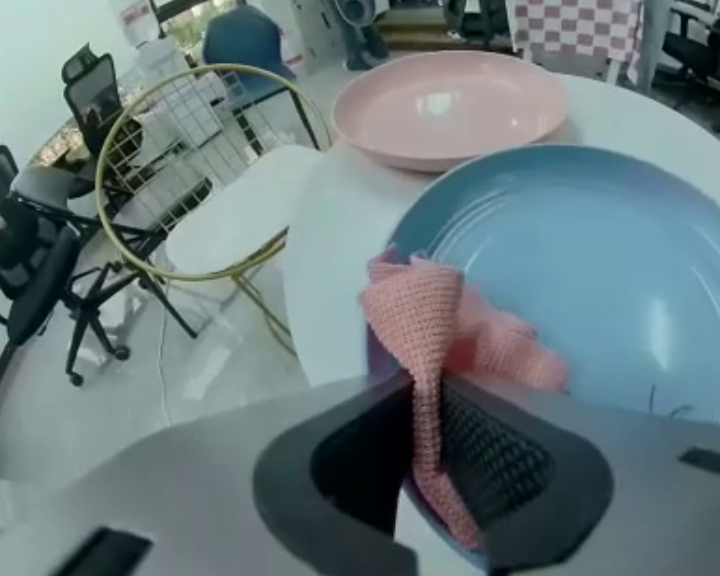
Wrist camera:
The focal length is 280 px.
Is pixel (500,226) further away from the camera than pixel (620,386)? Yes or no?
yes
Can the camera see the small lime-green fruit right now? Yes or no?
no
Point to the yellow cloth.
This image doesn't seem to have a yellow cloth in it.
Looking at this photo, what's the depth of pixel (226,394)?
1.003m
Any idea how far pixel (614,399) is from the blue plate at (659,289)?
0.081m
